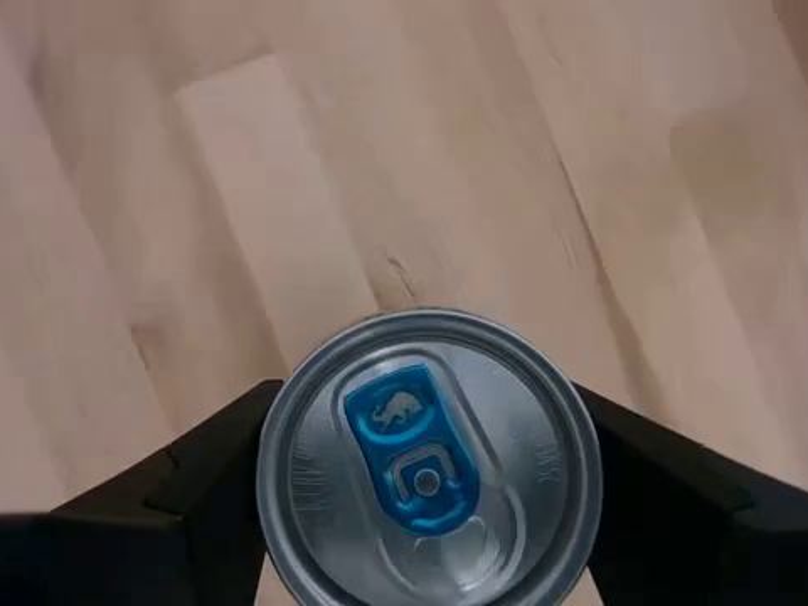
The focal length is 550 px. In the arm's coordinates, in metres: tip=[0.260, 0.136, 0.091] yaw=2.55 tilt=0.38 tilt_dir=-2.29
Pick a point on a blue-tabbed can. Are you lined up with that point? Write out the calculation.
Blue-tabbed can: at (425, 455)
Spot straight below the gripper: (421, 398)
Offset right in the picture ≈ -0.004 m
Offset up in the picture ≈ -0.004 m
Picture right, in the arm's axes = (cos(yaw), sin(yaw)) = (cos(2.55), sin(2.55)) = (-0.830, 0.558)
Picture up, in the arm's axes = (-sin(yaw), cos(yaw)) = (-0.558, -0.830)
Move = offset right × picture right + offset up × picture up = -0.004 × (-0.830, 0.558) + (-0.004) × (-0.558, -0.830) = (0.006, 0.001) m
New position = tip + move = (0.260, 0.136) + (0.006, 0.001) = (0.266, 0.137) m
Distance to move = √(0.006² + 0.001²) = 0.006 m
Lined up (within 0.02 m)? 0.006 < 0.02, so yes
